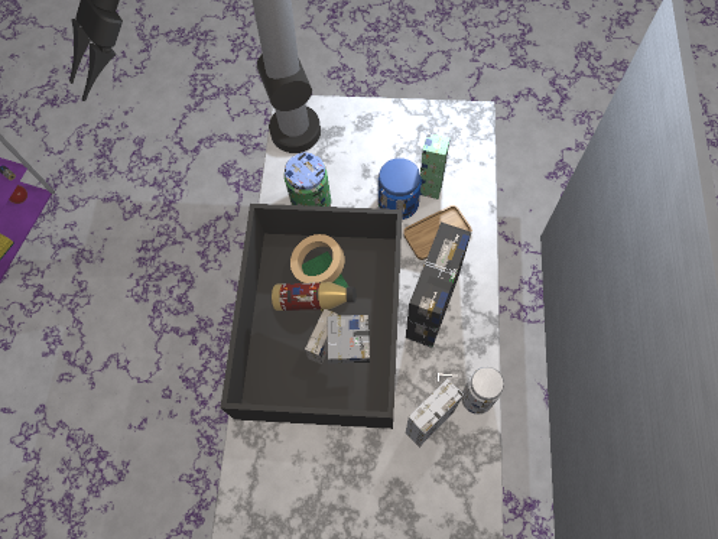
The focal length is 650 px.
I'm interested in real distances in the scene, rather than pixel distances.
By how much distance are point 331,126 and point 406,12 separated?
4.212 feet

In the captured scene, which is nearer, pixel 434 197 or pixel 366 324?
pixel 366 324

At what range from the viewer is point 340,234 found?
1.373 meters

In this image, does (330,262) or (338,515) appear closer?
(338,515)

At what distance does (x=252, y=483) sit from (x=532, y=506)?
985 millimetres

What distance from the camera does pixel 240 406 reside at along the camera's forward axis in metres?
1.138

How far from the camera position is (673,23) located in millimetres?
1153

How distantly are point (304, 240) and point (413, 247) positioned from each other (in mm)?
228

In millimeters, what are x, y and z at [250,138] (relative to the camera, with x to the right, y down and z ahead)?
(-390, -474, 2354)

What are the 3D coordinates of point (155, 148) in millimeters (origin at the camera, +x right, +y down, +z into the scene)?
(-732, -436, 2352)

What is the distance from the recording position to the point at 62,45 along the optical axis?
8.351 ft

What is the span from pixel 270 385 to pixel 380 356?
0.220 meters

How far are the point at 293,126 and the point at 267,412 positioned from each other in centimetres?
61.6

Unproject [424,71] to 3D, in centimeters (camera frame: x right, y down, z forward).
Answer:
(24.4, -74.2, 244.0)

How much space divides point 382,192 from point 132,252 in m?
1.201

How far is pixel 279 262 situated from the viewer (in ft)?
4.481

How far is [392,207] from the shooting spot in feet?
4.397

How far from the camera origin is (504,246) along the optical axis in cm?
216.0

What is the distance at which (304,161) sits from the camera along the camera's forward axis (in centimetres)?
129.4

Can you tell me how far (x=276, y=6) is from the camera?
1.095 meters

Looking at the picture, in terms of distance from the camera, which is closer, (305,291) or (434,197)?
(305,291)
